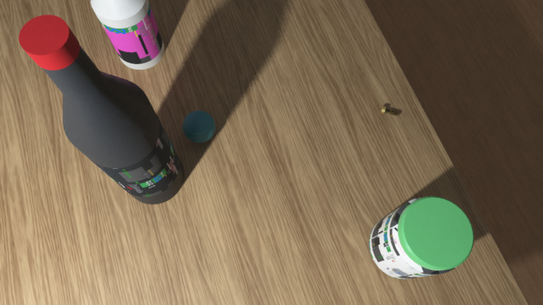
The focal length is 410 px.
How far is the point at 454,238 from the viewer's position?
0.402 metres

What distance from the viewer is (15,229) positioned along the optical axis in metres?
0.504

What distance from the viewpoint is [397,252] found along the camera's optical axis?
1.374ft

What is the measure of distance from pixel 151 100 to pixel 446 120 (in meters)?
1.082

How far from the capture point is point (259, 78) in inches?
23.27

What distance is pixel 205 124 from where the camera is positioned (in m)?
0.520

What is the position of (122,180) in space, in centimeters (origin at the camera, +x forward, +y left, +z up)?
(41.7, 15.3, -2.8)

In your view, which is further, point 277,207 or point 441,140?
point 441,140

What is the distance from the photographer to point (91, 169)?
0.534 metres

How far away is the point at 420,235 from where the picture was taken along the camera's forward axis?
0.402 m

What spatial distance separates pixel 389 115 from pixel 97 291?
44.3cm

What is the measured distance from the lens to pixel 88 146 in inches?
13.40

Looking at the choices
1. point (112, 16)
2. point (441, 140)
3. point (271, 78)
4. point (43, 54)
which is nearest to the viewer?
point (43, 54)

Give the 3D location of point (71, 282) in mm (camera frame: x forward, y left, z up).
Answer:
(485, 238, -155)

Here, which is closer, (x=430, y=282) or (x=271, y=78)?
(x=430, y=282)

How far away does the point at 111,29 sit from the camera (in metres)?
0.505

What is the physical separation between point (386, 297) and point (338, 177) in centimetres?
16.0

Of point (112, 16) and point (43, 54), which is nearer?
point (43, 54)

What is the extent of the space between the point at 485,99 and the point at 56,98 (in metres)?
1.317

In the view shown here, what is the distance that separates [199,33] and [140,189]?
10.85 inches

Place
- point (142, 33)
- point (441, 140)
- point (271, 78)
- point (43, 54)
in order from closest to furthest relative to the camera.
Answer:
point (43, 54)
point (142, 33)
point (271, 78)
point (441, 140)

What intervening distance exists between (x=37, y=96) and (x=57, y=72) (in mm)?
353

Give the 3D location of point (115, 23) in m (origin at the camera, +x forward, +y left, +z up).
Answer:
(0.490, 0.188, 0.156)
